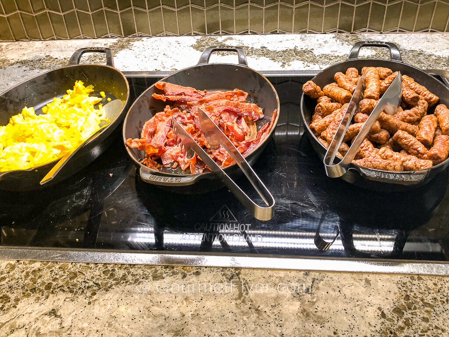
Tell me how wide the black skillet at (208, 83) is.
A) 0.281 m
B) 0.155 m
A

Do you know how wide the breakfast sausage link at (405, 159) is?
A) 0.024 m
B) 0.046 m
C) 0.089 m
A

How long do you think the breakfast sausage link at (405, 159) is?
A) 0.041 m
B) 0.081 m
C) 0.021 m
B

